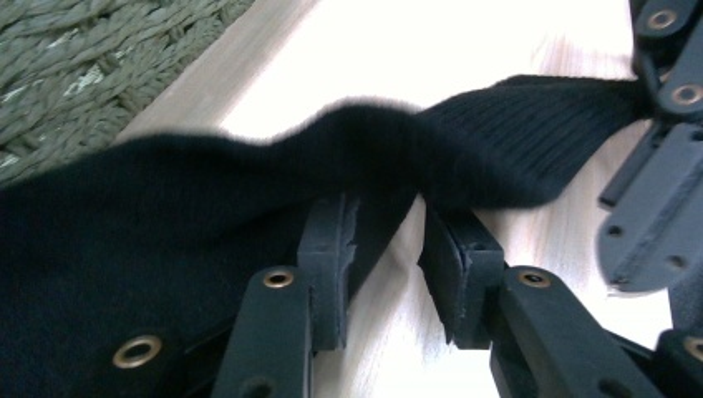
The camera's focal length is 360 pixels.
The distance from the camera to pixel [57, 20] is 7.9 cm.
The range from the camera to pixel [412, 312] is 10.8 cm.
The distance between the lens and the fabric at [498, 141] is 8.1 cm.
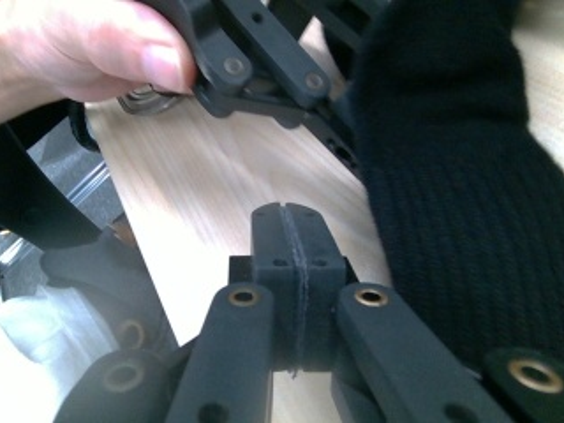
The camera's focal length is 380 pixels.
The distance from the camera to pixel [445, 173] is 11.6 cm.
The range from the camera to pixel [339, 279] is 7.6 cm.
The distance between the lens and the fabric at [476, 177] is 11.5 cm.
